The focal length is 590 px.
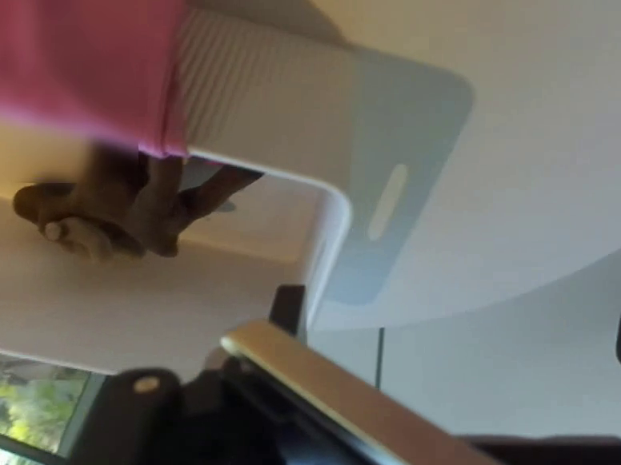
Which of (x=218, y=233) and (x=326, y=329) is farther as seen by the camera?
(x=326, y=329)

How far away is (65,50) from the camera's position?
0.32 meters

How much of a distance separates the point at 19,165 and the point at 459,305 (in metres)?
0.49

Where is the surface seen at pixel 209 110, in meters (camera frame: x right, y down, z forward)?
(-0.058, -0.071, 0.343)

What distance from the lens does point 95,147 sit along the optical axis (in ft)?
1.64

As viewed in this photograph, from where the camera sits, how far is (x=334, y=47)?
438 mm

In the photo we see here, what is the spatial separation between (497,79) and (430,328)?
1.214 ft

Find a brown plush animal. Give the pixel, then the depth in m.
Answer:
[116, 201], 0.497 m

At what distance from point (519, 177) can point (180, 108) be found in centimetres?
33.2

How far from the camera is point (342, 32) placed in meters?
0.44

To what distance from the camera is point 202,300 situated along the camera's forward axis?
1.911 feet

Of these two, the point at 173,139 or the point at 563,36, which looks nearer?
the point at 173,139

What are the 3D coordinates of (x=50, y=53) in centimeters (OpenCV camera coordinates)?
(-13.4, -9.3, 31.5)

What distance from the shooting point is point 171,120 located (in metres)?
0.32

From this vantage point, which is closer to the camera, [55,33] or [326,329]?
[55,33]

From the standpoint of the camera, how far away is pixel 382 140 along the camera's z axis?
0.52 m

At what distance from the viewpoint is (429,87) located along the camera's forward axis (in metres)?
0.47

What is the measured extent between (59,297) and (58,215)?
83mm
